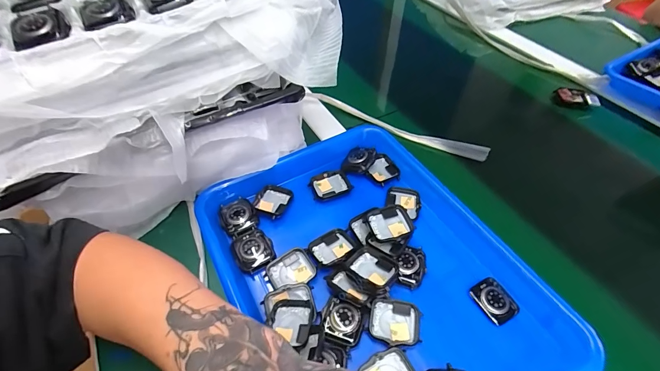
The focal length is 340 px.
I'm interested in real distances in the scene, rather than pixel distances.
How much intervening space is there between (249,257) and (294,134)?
16.3 centimetres

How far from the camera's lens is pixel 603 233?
33.41 inches

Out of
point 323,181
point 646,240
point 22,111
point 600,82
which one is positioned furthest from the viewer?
point 646,240

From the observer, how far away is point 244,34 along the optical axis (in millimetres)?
305

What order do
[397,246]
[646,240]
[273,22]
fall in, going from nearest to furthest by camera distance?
1. [273,22]
2. [397,246]
3. [646,240]

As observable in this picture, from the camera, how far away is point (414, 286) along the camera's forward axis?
1.061 ft

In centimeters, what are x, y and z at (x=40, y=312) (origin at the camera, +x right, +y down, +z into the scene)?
(-20.2, 8.9, 23.7)

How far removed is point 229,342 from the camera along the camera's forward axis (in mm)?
184

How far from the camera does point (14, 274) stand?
0.734 ft

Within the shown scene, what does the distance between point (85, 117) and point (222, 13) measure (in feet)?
0.47

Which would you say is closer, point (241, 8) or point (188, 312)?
point (188, 312)

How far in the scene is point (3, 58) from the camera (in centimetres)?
24.6

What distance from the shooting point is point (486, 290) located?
1.033 ft

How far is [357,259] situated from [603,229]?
84.0cm

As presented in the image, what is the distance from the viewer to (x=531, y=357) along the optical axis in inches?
11.16

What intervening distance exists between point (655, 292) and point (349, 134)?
0.90 meters

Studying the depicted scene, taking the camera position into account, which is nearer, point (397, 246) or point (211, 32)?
point (211, 32)

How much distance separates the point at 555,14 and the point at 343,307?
730 millimetres

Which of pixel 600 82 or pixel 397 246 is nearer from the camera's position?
pixel 397 246

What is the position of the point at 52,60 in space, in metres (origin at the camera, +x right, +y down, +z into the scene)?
(-0.210, -0.094, 0.256)

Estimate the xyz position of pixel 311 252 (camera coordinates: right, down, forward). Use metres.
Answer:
(-0.019, 0.068, 0.343)

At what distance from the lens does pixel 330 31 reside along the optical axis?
0.32m

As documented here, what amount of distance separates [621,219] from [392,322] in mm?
831
